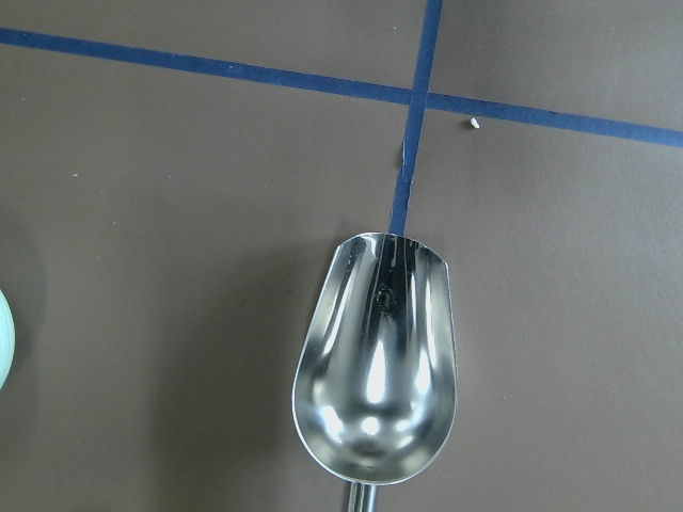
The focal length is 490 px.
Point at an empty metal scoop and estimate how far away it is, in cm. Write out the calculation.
Position in the image: (378, 373)
Edge pixels: (296, 372), (456, 372)
Size in the image = 456 − 296 = 160 px
True size ≈ 9.8 cm
Depth = focal length × true size ÷ size in the image = 490 × 9.8 ÷ 160 = 30.0 cm
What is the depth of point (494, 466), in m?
0.329
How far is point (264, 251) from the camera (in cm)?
32.4
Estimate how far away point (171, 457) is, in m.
0.333
